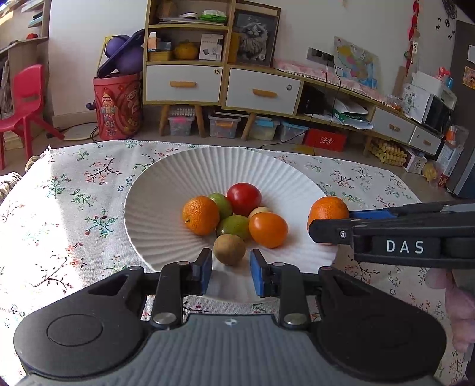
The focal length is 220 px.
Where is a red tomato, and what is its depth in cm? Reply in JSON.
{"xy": [244, 199], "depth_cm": 23.0}
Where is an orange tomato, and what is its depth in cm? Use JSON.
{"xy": [267, 229], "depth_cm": 19.3}
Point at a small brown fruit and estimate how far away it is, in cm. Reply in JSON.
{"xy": [229, 248], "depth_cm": 15.3}
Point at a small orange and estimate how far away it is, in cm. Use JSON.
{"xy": [201, 215], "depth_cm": 19.4}
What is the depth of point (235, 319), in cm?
6.1
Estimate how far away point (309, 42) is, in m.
1.008
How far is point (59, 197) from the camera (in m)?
0.218
